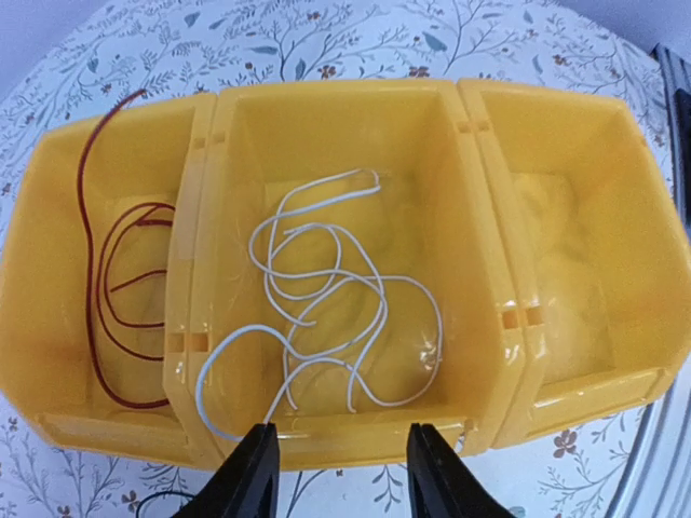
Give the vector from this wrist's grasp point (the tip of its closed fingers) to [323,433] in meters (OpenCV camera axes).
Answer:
(-0.008, 0.022, 0.046)

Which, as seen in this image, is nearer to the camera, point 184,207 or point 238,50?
point 184,207

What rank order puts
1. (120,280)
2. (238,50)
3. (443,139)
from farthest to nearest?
(238,50) > (120,280) > (443,139)

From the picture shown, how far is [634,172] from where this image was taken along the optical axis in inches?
6.47

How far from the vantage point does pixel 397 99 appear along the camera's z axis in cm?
17.2

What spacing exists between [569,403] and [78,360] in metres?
0.275

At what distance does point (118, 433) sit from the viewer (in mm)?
138

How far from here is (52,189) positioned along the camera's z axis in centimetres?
16.6

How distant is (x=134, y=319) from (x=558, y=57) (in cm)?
43.1

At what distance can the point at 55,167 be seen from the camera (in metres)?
0.167

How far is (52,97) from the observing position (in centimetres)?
28.4

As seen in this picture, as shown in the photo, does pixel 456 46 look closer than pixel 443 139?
No

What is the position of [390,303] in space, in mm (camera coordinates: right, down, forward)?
(27, 28, 203)

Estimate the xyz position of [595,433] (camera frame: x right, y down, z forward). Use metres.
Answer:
(0.157, 0.112, 0.173)

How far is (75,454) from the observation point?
0.554 feet

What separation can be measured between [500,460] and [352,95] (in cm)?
21.1

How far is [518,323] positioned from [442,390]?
78 millimetres

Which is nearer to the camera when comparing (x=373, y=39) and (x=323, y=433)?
(x=323, y=433)

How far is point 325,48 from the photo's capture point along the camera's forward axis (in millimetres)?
287

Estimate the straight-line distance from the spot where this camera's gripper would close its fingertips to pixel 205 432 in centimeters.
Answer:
6.7

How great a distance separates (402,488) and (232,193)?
0.173m

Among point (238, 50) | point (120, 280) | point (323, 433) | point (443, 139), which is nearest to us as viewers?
point (323, 433)

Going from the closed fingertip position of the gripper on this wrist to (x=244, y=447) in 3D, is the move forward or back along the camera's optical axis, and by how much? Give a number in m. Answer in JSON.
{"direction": "back", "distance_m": 0.017}

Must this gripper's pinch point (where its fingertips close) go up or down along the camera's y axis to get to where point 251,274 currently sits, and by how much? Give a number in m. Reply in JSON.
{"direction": "up", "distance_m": 0.041}

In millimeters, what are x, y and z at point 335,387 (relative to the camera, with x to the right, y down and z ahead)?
(-4, 71, 186)

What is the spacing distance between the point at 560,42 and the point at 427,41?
0.535ft

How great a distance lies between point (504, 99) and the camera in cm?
17.1
